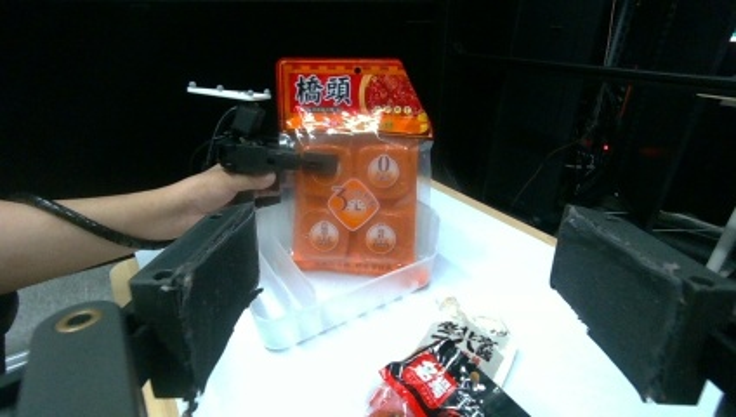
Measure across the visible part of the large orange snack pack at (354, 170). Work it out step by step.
Actual span ≈ 25.7 cm
Edge pixels: (354, 59), (354, 273)
Span in pixels = 273 - 59 = 214 px
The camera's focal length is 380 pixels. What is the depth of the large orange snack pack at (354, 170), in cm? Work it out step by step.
Distance = focal length × actual span / span in pixels = 380 × 25.7 / 214 = 45.6 cm
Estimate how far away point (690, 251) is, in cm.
160.3
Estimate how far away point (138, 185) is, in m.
1.186
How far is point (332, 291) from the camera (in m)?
0.459
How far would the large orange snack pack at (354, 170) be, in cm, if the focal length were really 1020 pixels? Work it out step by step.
Distance = focal length × actual span / span in pixels = 1020 × 25.7 / 214 = 122.5 cm
